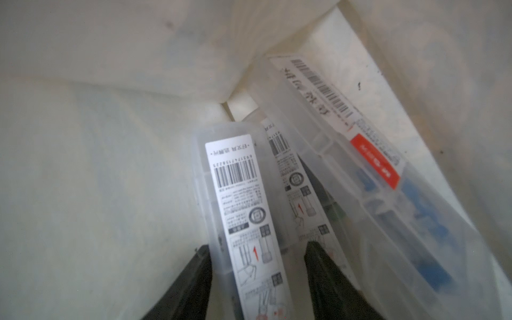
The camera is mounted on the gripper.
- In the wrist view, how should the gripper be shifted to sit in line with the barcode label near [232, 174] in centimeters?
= left: 1.4, up: 3.9
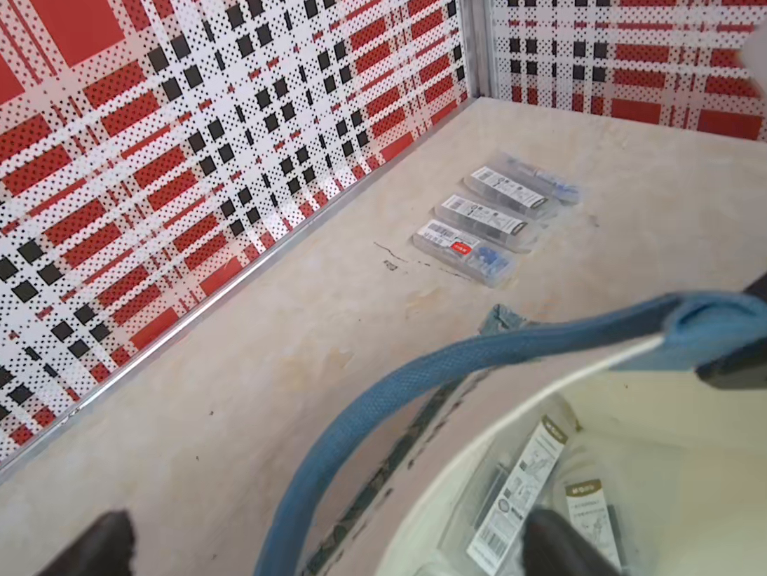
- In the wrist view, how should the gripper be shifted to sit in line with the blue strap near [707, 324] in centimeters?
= right: 10.9, up: 1.5
